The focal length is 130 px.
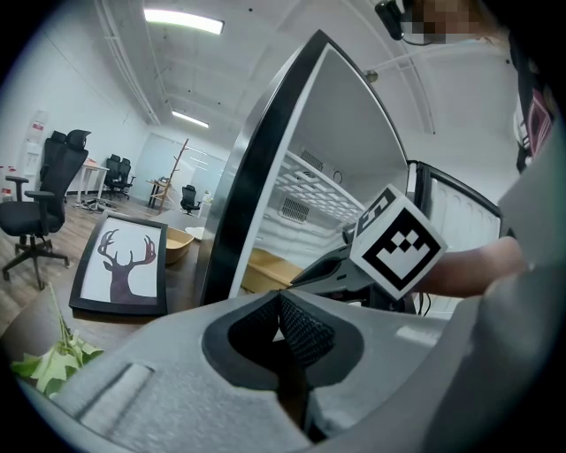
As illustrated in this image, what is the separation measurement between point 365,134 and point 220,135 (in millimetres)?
5144

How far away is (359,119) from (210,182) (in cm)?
470.3

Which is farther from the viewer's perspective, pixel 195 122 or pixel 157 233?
pixel 195 122

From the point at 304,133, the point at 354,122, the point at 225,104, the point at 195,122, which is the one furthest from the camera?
the point at 195,122

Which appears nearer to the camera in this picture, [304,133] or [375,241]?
[375,241]

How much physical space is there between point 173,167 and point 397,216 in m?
5.058

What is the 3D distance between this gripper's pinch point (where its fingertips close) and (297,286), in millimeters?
76

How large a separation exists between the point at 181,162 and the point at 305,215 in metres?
4.931

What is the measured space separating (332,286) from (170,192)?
5.016 meters

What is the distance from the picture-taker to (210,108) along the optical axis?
3.252m

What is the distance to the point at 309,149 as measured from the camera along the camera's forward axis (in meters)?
0.357

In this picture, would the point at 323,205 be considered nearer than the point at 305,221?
Yes

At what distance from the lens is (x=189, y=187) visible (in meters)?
3.738

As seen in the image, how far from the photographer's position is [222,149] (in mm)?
4010

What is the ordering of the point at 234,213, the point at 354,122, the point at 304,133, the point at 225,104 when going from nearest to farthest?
the point at 234,213 < the point at 354,122 < the point at 304,133 < the point at 225,104

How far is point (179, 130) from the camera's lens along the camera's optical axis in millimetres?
3267

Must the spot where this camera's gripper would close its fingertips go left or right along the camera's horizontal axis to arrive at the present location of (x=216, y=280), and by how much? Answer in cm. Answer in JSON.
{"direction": "left", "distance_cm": 5.7}

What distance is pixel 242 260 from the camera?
101 millimetres

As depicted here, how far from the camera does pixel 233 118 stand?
363.8 centimetres

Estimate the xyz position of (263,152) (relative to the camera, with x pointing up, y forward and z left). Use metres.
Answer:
(0.053, 0.091, 0.013)

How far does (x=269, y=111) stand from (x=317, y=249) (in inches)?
16.73

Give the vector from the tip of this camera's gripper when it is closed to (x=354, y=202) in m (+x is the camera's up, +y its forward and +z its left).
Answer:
(0.090, 0.090, -0.112)

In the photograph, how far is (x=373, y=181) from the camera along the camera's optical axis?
366 millimetres

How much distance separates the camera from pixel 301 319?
74 millimetres

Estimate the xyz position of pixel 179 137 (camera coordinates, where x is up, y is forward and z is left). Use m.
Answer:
(2.891, 3.319, 3.362)

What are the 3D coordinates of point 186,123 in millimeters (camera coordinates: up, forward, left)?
(3422, 3290, 3184)

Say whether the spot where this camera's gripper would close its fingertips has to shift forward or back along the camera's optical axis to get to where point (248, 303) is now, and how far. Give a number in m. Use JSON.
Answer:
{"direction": "back", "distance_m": 0.026}
